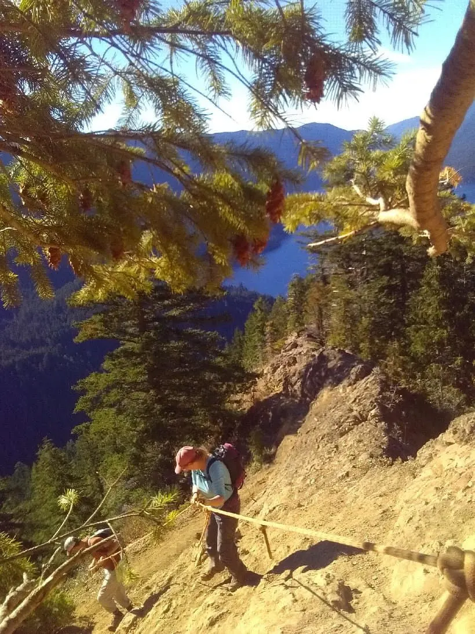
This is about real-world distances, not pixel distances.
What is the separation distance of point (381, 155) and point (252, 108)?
3031mm

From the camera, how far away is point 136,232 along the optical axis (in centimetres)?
235

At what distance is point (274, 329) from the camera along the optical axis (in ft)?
88.1

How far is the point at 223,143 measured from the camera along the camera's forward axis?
2182 mm

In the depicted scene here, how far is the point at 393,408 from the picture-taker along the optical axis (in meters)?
9.11

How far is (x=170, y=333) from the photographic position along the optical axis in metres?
13.8

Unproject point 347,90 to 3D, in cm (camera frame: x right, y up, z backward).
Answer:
(43, 89, -170)

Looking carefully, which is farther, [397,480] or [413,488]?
[397,480]

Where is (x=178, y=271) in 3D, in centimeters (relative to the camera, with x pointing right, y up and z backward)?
(-35, 27, -260)

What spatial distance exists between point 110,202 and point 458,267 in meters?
14.8

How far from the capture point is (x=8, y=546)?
2.55 meters

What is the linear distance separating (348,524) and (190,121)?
4471 millimetres

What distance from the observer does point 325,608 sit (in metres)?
3.11

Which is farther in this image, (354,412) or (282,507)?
(354,412)

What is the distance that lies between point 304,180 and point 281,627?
2.97 metres

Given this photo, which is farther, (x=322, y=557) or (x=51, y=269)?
(x=322, y=557)

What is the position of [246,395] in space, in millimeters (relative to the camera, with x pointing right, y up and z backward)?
(375, -3289, -18156)

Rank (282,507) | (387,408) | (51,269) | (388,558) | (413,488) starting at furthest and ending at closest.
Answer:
(387,408), (282,507), (413,488), (388,558), (51,269)

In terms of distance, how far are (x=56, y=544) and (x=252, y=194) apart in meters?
3.51

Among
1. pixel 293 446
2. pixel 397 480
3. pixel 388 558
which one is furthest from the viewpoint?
pixel 293 446

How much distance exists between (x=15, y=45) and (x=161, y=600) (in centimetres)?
530

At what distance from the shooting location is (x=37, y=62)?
6.15 ft

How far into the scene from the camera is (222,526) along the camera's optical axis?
423cm
